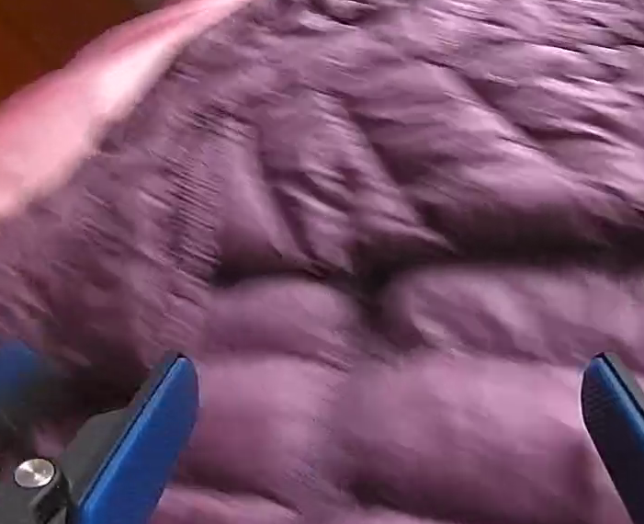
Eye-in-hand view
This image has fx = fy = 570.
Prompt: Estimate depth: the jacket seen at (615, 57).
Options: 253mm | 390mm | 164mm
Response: 164mm

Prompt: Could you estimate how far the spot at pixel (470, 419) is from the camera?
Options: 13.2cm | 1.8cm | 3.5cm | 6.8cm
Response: 13.2cm

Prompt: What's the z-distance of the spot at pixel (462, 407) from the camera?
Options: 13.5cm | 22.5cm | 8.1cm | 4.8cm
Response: 13.5cm

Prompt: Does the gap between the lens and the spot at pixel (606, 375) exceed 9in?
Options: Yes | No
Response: No

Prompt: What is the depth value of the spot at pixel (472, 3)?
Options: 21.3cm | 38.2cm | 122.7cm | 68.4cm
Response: 21.3cm

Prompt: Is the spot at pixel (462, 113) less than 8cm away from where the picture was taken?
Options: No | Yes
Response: No

